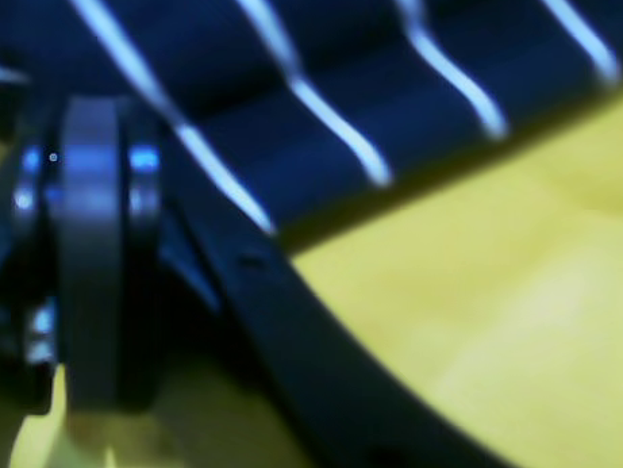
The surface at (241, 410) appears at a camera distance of 0.08 metres.
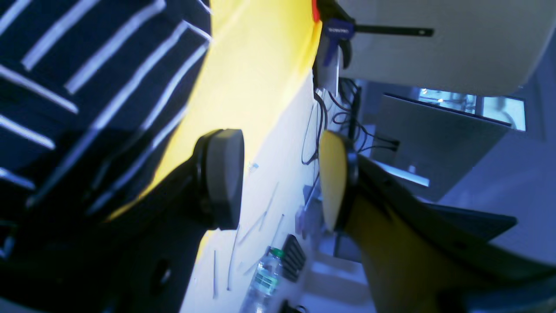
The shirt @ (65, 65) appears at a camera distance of 0.15 metres.
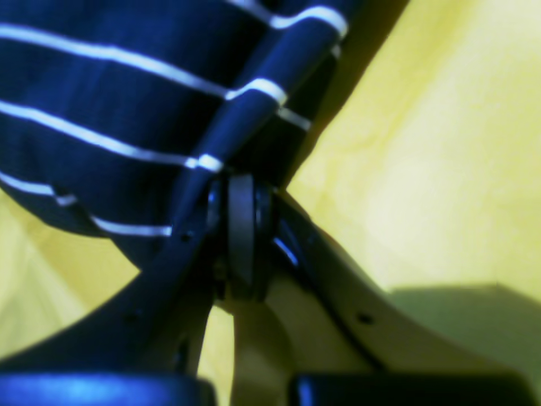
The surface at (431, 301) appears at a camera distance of 0.10 metres.
